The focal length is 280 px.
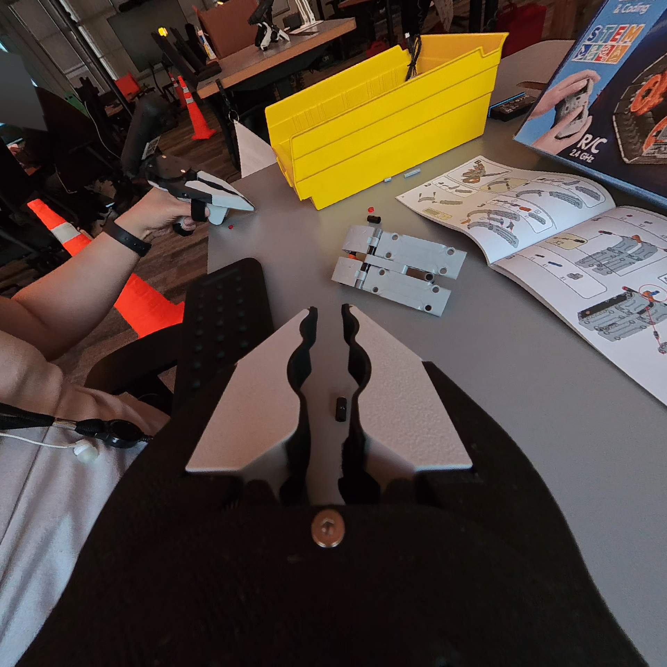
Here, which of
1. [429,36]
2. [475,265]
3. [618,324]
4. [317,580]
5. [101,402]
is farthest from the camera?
[429,36]

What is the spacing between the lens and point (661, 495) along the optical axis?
0.136 meters

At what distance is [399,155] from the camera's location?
38.6cm

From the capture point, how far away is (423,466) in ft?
0.210

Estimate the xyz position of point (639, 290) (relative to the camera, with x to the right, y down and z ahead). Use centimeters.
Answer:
(21.3, -3.0, 19.5)

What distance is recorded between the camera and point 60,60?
489.3cm

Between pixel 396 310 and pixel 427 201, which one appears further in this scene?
pixel 427 201

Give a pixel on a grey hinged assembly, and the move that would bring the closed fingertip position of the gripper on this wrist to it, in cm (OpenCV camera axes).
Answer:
(397, 267), offset (5.7, -4.4, 9.0)

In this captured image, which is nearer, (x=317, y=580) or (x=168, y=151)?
(x=317, y=580)

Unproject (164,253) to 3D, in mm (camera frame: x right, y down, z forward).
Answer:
(-1343, -633, 2224)

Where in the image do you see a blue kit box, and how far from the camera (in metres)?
[613,90], 0.230 metres

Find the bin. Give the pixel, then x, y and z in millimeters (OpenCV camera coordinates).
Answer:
(379, 137), at (59, -252, 359)

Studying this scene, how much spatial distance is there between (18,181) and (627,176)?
290.2 centimetres

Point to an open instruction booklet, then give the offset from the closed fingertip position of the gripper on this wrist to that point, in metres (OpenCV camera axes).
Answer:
[541, 234], offset (0.187, -0.075, 0.097)

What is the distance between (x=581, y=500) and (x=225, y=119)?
2103 mm

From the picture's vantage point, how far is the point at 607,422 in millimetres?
160

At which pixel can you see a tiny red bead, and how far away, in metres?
(371, 210), 0.367 metres

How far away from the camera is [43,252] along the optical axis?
185.4cm

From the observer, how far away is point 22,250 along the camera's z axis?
6.026ft

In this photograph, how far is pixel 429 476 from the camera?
6.3cm

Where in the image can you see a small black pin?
(340, 408)

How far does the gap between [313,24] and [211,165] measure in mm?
2336

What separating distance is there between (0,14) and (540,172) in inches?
328.59
